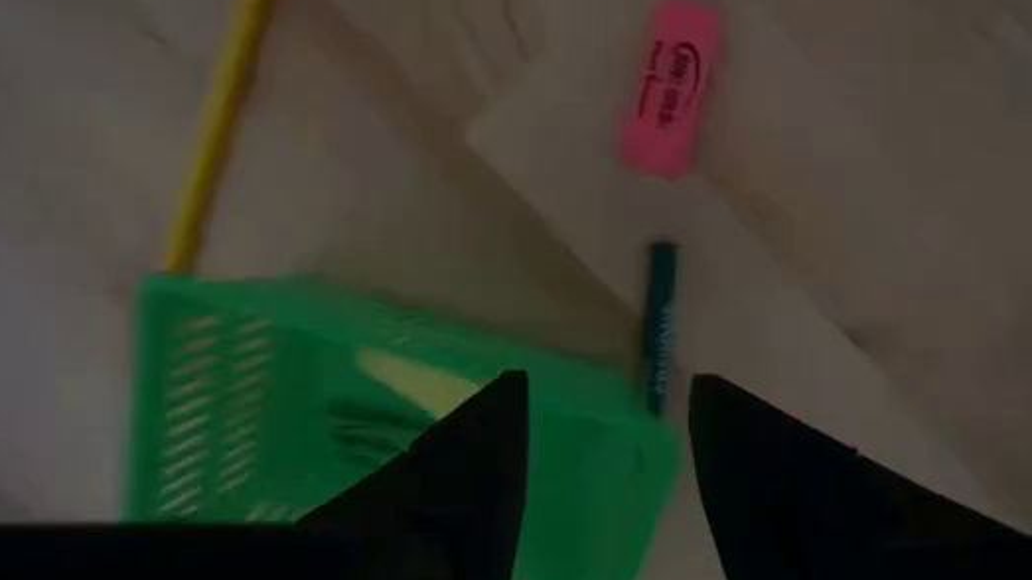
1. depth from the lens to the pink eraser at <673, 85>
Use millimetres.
About 196mm from the camera.
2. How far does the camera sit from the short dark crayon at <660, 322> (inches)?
Approximately 8.5in.
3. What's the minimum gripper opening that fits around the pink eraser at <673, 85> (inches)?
Something like 0.8in.
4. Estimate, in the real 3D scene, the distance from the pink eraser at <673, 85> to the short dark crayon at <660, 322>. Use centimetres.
I'd say 7.6cm.
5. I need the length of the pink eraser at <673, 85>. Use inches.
Roughly 2.1in at its longest.
